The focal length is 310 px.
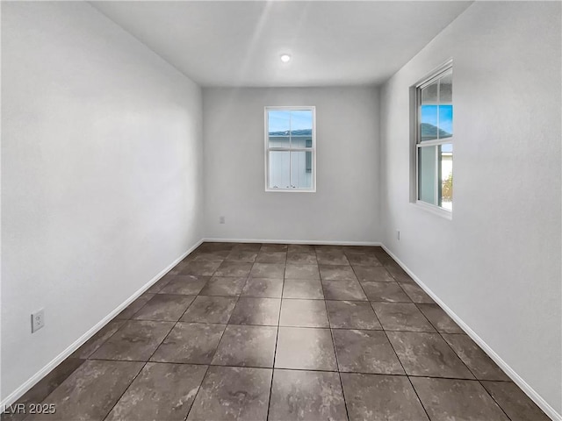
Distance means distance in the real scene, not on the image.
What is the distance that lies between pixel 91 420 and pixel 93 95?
208cm

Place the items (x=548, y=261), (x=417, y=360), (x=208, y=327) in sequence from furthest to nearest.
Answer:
1. (x=208, y=327)
2. (x=417, y=360)
3. (x=548, y=261)

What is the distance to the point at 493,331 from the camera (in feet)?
6.57

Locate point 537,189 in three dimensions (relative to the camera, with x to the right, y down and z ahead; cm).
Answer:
(137, -11, 163)

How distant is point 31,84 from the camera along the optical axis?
1748mm

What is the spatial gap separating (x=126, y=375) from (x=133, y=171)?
1.75 meters

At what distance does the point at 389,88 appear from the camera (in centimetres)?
425

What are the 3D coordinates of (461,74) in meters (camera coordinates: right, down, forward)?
(1.41, -1.06, 2.38)

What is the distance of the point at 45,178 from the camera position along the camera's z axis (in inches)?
72.9

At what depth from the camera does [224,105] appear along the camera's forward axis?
16.0 ft

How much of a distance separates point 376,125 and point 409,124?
4.23 feet

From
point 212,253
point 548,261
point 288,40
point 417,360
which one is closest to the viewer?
point 548,261

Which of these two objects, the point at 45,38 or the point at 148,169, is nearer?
the point at 45,38

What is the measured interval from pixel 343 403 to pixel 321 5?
265 centimetres

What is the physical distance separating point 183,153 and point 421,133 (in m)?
2.99

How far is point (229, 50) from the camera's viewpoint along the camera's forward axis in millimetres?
3182

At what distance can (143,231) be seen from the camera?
306 centimetres

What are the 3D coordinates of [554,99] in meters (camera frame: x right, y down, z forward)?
(1.37, -0.56, 1.53)

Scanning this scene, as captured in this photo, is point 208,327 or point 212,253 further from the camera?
point 212,253

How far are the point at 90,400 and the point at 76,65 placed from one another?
82.6 inches

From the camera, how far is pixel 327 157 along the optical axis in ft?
16.0

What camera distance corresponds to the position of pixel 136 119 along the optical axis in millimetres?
2879
